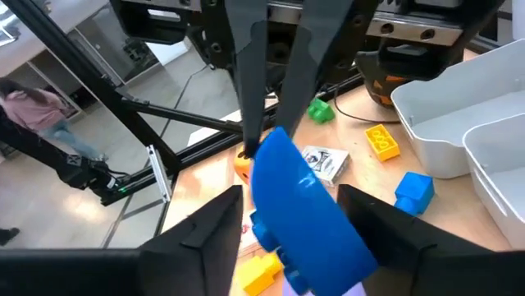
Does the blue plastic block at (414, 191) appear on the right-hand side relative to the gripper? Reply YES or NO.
YES.
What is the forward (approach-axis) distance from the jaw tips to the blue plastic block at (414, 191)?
192 mm.
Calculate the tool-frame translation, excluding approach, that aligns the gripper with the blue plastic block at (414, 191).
Right: 177 mm; down: 108 mm.
